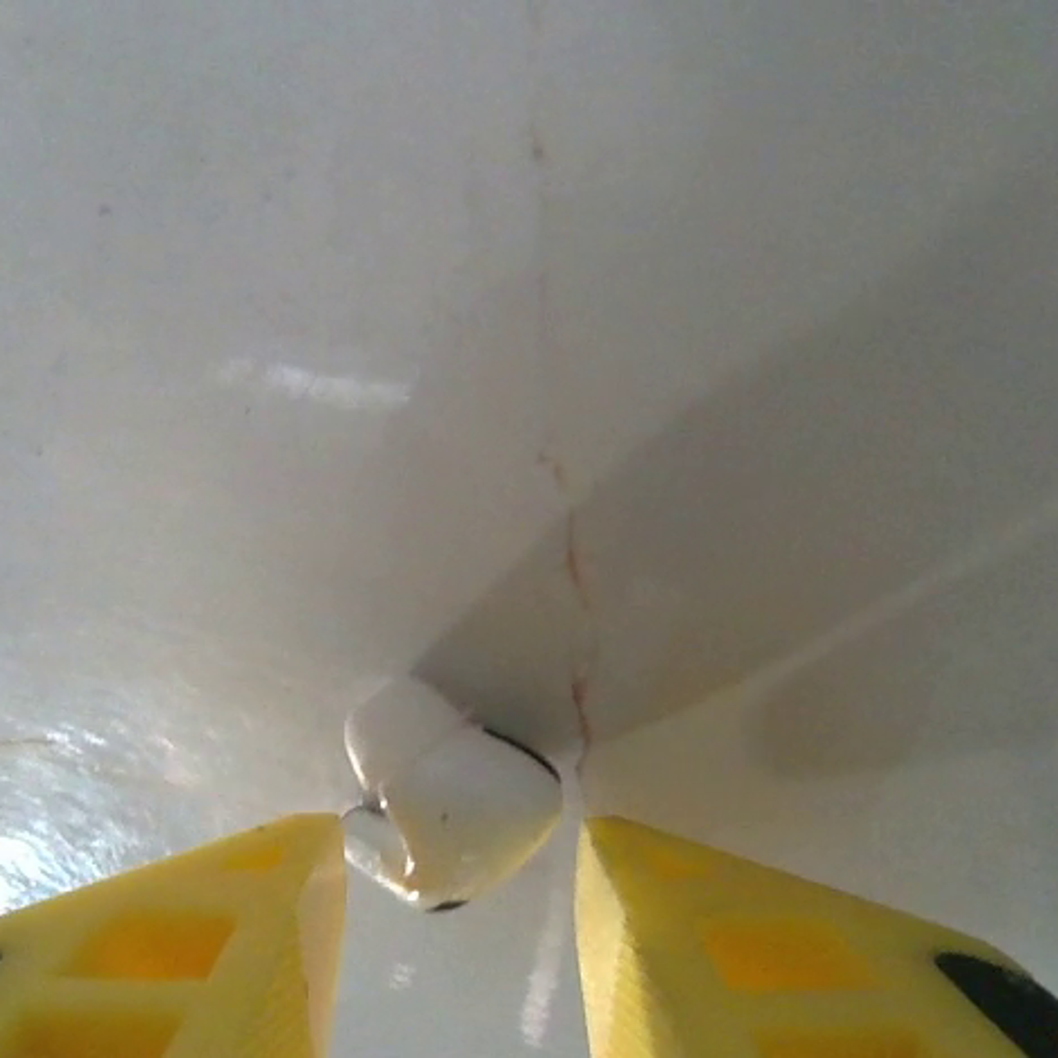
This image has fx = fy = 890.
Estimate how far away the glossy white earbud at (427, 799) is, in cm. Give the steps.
Physical size ~ 2.2 cm
Edges: (346, 747), (525, 863)
Size in the image = sqrt((525 - 346)**2 + (863 - 747)**2) = 213 px
Depth = focal length * physical size / size in the image = 890 * 2.2 / 213 = 9.2 cm
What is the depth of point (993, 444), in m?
0.06
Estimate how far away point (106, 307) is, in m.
0.08
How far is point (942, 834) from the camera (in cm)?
8.0
